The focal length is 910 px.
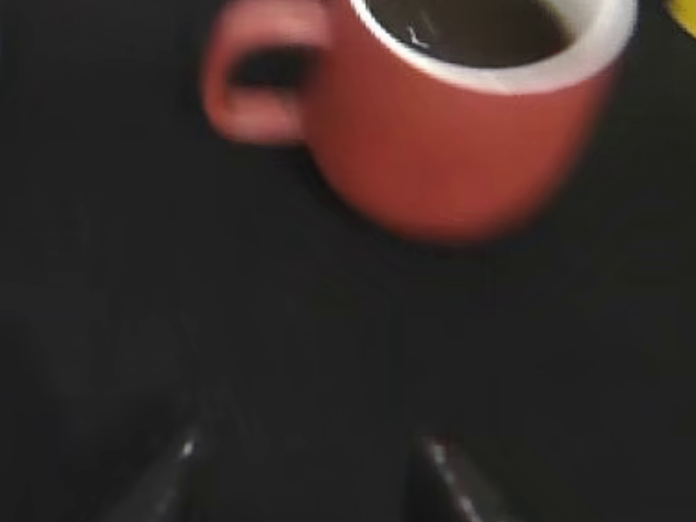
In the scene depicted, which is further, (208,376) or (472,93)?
(208,376)

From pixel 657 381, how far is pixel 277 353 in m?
0.119

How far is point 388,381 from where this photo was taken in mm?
281

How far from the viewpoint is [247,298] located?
289mm

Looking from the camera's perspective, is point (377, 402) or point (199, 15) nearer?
point (377, 402)

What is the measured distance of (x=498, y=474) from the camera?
0.273 meters

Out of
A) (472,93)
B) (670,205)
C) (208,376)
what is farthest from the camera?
(670,205)

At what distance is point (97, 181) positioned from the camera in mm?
301

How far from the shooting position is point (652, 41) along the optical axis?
35.7 cm

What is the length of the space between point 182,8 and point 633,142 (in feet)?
0.562

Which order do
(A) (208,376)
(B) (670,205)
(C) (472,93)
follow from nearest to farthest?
(C) (472,93) → (A) (208,376) → (B) (670,205)

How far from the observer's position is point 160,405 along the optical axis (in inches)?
10.59

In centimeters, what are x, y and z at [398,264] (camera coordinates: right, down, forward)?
(1.6, 0.1, 30.0)

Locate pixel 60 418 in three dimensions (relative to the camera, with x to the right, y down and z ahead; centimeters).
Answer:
(-8.4, 4.6, 26.4)

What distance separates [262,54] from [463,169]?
10.9 centimetres

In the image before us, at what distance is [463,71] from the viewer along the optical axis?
23.8 cm

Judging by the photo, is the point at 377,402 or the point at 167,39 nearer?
the point at 377,402

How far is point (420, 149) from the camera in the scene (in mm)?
259

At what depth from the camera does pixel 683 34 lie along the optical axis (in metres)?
0.360

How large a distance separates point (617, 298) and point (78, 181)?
0.594 feet

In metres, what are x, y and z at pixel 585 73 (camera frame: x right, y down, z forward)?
(0.062, -0.049, 0.244)

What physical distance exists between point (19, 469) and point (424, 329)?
5.05 inches

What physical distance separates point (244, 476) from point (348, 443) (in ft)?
0.106
